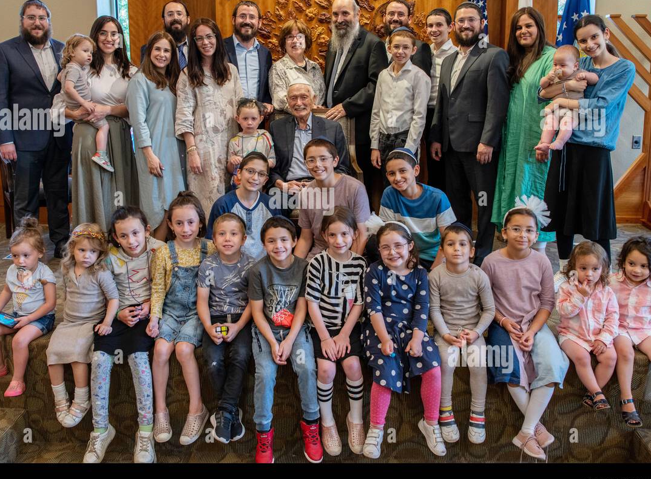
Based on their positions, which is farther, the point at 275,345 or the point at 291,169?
the point at 291,169

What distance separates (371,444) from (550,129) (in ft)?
6.09

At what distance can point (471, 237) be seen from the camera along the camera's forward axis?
2908mm

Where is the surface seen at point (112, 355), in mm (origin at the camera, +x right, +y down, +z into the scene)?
(-950, 517, 2851)

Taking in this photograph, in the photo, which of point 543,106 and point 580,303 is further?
point 543,106

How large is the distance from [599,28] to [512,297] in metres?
1.44

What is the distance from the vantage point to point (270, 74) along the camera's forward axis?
3949 millimetres

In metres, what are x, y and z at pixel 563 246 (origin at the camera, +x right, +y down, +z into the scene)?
(1.35, 0.04, 3.70)

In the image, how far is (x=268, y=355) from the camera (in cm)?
282

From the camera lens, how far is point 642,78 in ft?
17.8

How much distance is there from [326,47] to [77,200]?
235 centimetres

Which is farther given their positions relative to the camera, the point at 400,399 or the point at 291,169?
the point at 291,169

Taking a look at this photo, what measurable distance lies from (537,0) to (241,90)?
2.44m

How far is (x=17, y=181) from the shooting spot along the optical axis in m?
4.08

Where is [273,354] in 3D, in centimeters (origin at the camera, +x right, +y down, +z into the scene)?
(-23, 50, 281)

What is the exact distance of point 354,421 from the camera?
282cm

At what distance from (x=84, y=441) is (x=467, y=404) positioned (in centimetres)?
177

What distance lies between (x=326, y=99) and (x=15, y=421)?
2558 mm

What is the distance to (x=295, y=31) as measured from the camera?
3856 mm

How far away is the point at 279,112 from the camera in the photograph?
393 cm

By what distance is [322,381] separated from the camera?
9.17 ft
